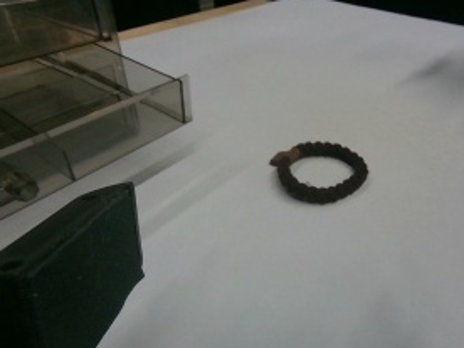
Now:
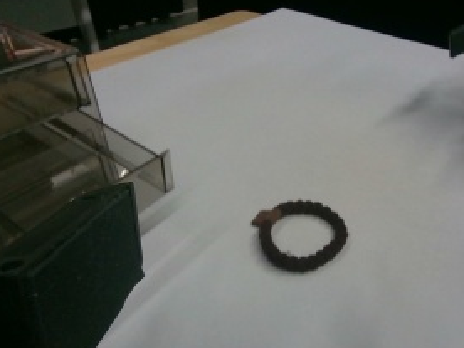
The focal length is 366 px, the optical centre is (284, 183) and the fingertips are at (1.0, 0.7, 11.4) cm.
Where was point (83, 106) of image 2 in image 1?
[103, 41]
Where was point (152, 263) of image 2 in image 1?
[167, 195]
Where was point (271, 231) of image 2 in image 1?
[289, 168]
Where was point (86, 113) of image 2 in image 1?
[106, 47]
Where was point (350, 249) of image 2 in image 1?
[370, 185]
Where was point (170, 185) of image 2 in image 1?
[189, 117]
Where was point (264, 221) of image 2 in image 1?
[283, 157]
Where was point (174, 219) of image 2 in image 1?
[190, 158]
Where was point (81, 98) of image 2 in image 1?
[102, 31]
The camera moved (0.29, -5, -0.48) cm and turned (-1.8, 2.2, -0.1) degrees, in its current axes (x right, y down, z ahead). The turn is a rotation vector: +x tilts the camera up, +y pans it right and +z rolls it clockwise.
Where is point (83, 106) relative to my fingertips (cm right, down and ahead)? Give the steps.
Match in image 1: (103, 41)
Lens distortion: small
Corrected for the turn = (103, 41) rotated by (1.8, -2.2, 0.1) degrees = (83, 24)
Disparity in y = 24 - 106 = -82 px
Pixels from centre = 24 - 183 = -159 px
Depth = (focal length · move down - pixels from centre · move ahead) / disparity = (366 · (-5) - (-159) · (-0.48)) / (-82) = (-1830 - 76.32) / (-82) = -1906.32 / (-82) = 23.2 cm
Right of the camera = (x - centre x) · depth / focal length = (83 - 284) · 23.2 / 366 = -12.7 cm
Down from the camera = (y - centre y) · depth / focal length = (106 - 183) · 23.2 / 366 = -4.9 cm
From the fingertips = (right, down, depth) - fingertips = (-12.7, -4.9, 23.2) - (1.0, 0.7, 11.4) = (-13.7, -5.6, 11.8) cm
Between the fingers? no
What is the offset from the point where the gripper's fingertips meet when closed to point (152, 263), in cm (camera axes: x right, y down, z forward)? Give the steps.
Match in image 1: (167, 195)
Lens distortion: small
Corrected for the turn = (167, 195) rotated by (1.8, -2.2, 0.1) degrees = (151, 183)
Disparity in y = 183 - 263 = -80 px
Pixels from centre = 183 - 183 = 0 px
Depth = (focal length · move down - pixels from centre · move ahead) / disparity = (366 · (-5) - 0 · (-0.48)) / (-80) = (-1830 - 0) / (-80) = -1830 / (-80) = 22.9 cm
Right of the camera = (x - centre x) · depth / focal length = (152 - 284) · 22.9 / 366 = -8.3 cm
Down from the camera = (y - centre y) · depth / focal length = (263 - 183) · 22.9 / 366 = 5.0 cm
From the fingertips = (right, down, depth) - fingertips = (-8.3, 5.0, 22.9) - (1.0, 0.7, 11.4) = (-9.3, 4.3, 11.5) cm
Between the fingers? no
